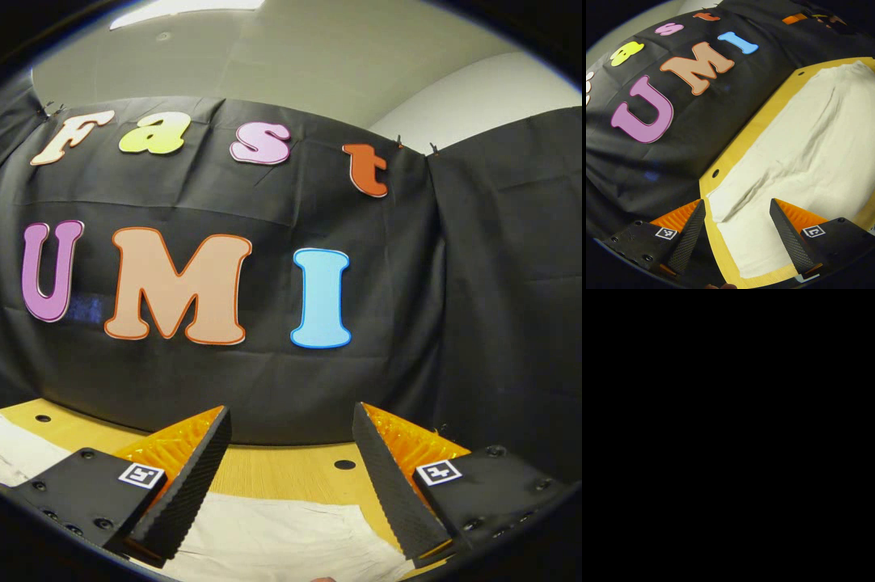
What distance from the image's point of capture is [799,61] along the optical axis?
69.9 cm

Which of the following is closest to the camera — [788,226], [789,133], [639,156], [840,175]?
[788,226]

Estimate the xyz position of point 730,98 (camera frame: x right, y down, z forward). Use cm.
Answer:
(-0.3, -27.7, 63.6)

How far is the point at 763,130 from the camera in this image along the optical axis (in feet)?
1.936

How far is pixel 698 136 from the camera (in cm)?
62.8

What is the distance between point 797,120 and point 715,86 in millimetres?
435

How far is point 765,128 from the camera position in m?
0.558

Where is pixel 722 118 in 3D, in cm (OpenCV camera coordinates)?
(-3.9, -15.2, 65.1)

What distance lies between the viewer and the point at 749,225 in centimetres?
25.5

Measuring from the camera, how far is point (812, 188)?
19.9 centimetres

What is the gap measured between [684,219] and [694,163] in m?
0.592

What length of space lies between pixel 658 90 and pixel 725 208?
24.63 inches

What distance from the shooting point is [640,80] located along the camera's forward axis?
43.9 cm

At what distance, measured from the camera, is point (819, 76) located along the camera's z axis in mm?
476

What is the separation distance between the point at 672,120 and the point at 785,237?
0.620 metres

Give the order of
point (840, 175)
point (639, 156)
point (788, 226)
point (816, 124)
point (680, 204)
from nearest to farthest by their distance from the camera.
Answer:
point (788, 226), point (840, 175), point (816, 124), point (639, 156), point (680, 204)

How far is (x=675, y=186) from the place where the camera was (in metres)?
0.623

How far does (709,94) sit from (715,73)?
14.0 cm

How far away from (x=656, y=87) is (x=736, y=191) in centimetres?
61.6

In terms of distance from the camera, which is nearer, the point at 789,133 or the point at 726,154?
the point at 789,133

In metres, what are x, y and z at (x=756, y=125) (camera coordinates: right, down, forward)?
(0.141, -0.113, 0.666)

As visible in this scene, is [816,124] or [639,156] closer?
[816,124]

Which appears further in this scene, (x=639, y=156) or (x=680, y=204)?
(x=680, y=204)
